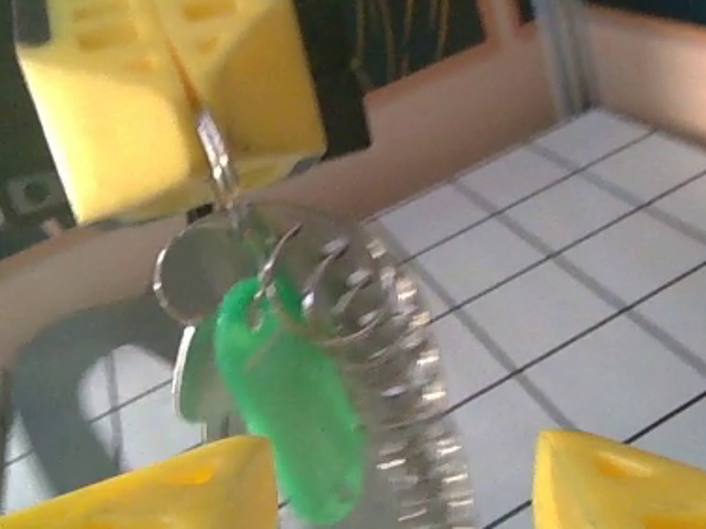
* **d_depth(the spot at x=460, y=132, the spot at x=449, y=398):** 31.1 cm
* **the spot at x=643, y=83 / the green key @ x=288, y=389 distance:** 74.6 cm
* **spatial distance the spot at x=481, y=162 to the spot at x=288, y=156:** 72.0 cm
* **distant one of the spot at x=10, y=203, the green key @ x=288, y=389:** The spot at x=10, y=203
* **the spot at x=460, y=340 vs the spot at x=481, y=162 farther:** The spot at x=481, y=162
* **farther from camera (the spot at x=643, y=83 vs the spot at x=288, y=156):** The spot at x=643, y=83
